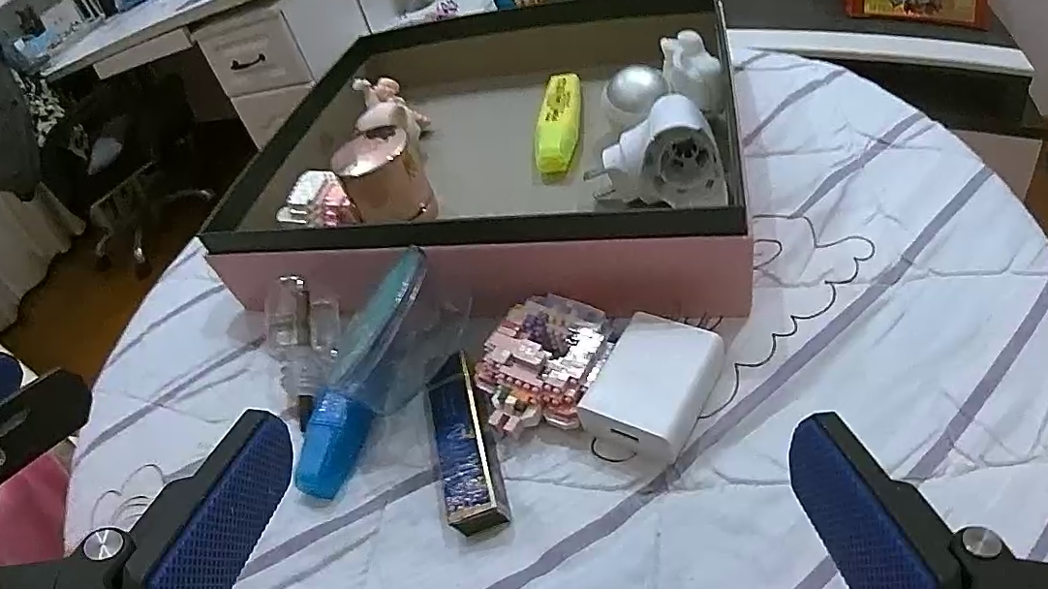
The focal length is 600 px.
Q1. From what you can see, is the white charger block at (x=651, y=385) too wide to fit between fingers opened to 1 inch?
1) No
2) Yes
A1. 2

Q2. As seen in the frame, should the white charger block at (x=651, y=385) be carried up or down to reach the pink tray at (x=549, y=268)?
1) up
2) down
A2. 1

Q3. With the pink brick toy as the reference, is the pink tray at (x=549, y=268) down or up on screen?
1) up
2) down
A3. 1

